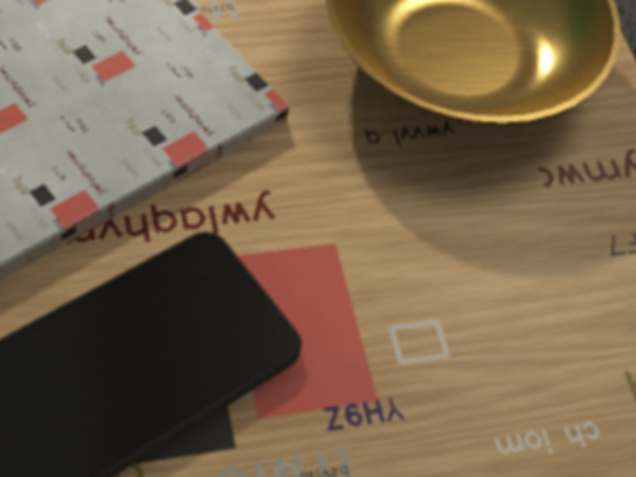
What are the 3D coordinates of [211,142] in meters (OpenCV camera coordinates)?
(-0.051, -0.045, 0.519)

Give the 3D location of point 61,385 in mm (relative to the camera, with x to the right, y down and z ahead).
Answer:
(-105, 60, 446)

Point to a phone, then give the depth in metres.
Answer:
(95, 387), 0.447 metres

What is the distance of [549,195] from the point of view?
542 millimetres

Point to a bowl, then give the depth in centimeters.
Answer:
[472,14], 59.7 centimeters

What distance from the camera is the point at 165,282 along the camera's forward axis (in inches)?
18.82

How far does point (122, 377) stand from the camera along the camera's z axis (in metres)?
0.45

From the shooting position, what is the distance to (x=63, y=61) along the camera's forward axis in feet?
1.75

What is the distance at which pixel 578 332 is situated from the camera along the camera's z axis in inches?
19.74

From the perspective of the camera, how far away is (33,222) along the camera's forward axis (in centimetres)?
48.2

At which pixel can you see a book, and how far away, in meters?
[10,125], 0.509 meters

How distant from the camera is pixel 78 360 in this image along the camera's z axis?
453mm

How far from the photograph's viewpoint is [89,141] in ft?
1.67
